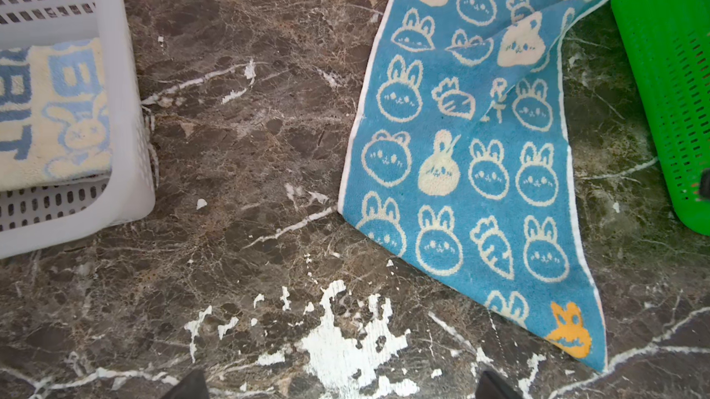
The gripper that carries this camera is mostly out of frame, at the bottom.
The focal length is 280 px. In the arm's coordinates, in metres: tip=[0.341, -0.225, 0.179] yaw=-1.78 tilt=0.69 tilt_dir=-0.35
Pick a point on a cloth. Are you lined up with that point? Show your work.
Cloth: pixel (456, 181)
Spot straight below the gripper: (315, 329)
Offset right in the image: about 0.146 m
Offset up in the image: about 0.136 m
Image right, in the arm's axes = (cos(yaw), sin(yaw)) = (cos(-1.78), sin(-1.78)) = (-0.208, -0.978)
Image up, in the arm's axes = (-sin(yaw), cos(yaw)) = (0.978, -0.208)
Move = offset right * image right + offset up * image up = 0.146 * (-0.208, -0.978) + 0.136 * (0.978, -0.208) = (0.103, -0.171) m
Goal = tip + move = (0.341, -0.225) + (0.103, -0.171) = (0.444, -0.396) m
Length of the move = sqrt(0.103^2 + (-0.171)^2) = 0.200 m
Lined up (within 0.02 m)? 0.200 >= 0.02, so no
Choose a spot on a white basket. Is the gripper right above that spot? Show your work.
White basket: pixel (29, 11)
Spot straight below the gripper: (315, 329)
Offset right in the image: about -0.266 m
Offset up in the image: about 0.268 m
Image right, in the arm's axes = (cos(yaw), sin(yaw)) = (cos(-1.78), sin(-1.78)) = (-0.208, -0.978)
Image up, in the arm's axes = (-sin(yaw), cos(yaw)) = (0.978, -0.208)
Move = offset right * image right + offset up * image up = -0.266 * (-0.208, -0.978) + 0.268 * (0.978, -0.208) = (0.317, 0.204) m
Goal = tip + move = (0.341, -0.225) + (0.317, 0.204) = (0.658, -0.021) m
Length of the move = sqrt(0.317^2 + 0.204^2) = 0.377 m
Lined up (within 0.02 m)? 0.377 >= 0.02, so no
